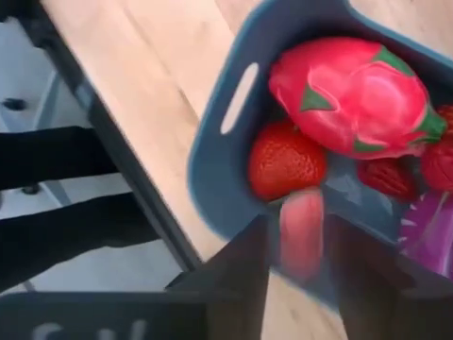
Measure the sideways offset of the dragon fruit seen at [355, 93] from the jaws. 2.1 cm right or so.
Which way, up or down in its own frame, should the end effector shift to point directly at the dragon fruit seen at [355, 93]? Go up.
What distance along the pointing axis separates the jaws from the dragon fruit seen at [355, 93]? About 2.1 cm, forward only.
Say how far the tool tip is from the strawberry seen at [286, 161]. 3.9 cm in a straight line.
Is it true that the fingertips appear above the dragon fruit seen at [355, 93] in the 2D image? No.
